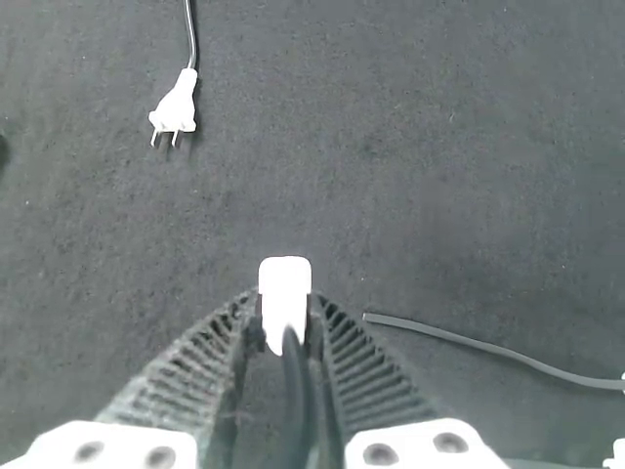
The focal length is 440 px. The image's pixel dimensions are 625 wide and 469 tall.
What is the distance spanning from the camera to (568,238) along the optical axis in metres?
0.232

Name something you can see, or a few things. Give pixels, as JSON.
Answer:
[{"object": "plug", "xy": [286, 277]}]

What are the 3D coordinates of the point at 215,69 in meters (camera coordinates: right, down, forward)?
(-0.051, -0.088, 0.247)

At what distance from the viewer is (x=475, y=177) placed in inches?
9.33

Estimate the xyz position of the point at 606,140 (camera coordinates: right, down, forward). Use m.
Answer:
(0.164, -0.048, 0.244)

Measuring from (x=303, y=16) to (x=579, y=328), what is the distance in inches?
8.73

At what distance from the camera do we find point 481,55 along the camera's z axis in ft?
0.827

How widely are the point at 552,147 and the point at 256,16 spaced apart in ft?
0.587

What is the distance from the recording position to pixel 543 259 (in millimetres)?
230

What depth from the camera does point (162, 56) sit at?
249 millimetres

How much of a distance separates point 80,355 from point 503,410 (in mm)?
212

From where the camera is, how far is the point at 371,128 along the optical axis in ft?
0.790

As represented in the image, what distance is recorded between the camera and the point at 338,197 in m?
0.235

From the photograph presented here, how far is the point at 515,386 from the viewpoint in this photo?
0.219 meters

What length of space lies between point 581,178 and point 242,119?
185 mm
